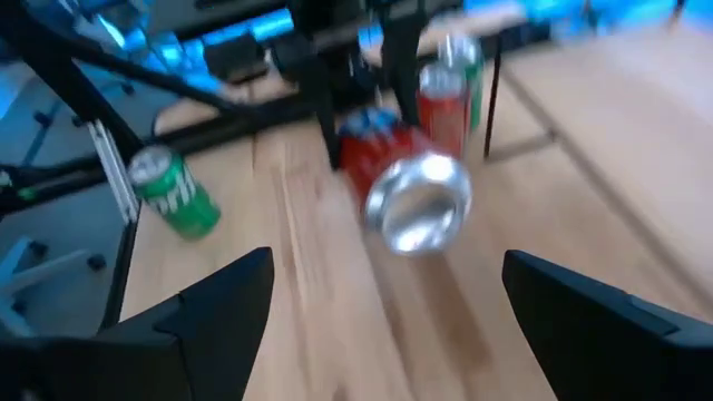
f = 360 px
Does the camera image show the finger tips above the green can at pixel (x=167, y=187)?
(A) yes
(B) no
(B)
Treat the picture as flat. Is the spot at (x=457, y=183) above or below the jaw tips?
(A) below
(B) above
(B)
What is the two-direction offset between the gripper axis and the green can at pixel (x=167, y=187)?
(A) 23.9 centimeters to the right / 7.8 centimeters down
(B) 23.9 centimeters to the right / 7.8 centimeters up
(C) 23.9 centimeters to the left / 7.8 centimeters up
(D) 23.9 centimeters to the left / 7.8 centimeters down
(D)
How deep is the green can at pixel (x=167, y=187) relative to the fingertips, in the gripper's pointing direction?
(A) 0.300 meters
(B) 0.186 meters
(A)
